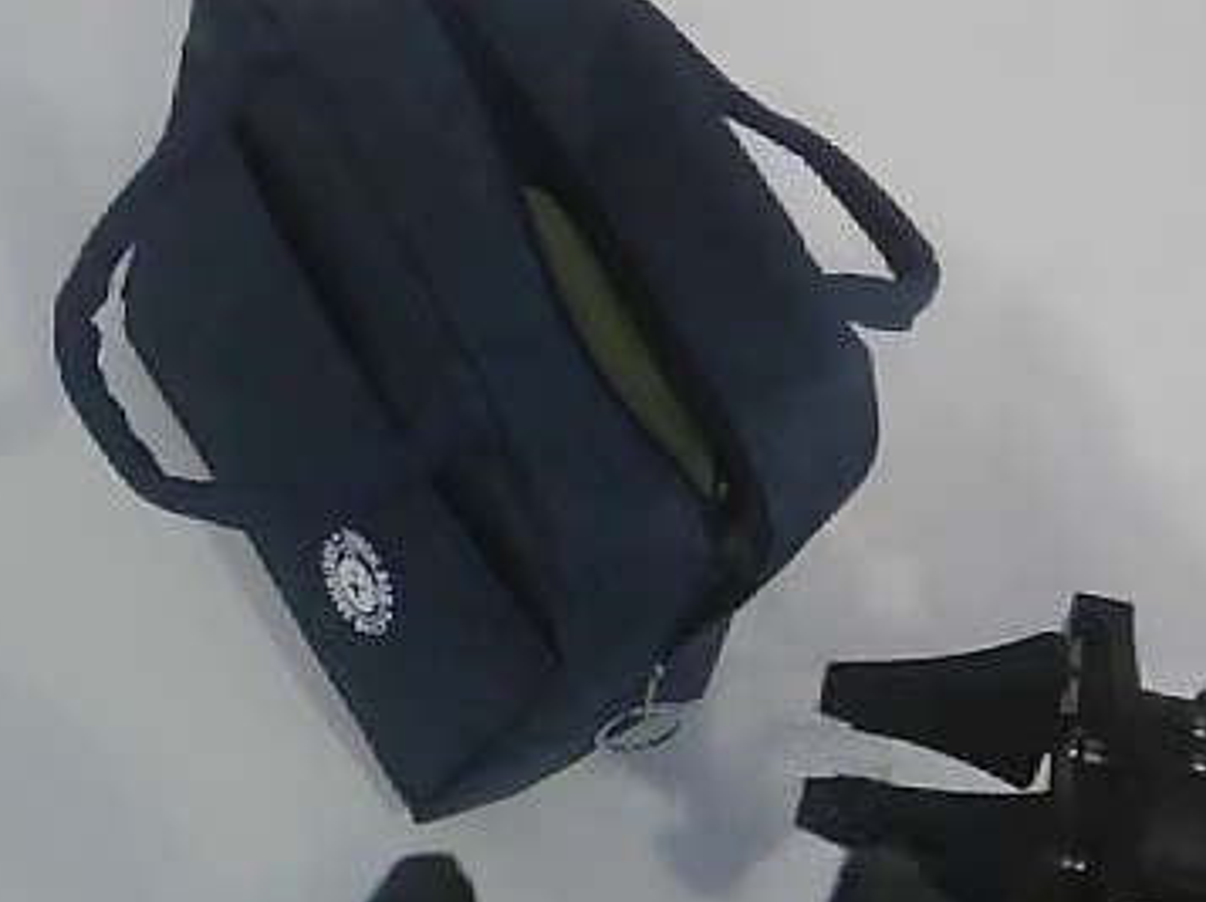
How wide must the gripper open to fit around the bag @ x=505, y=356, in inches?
8.5 inches
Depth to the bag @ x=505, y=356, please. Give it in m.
0.445 meters
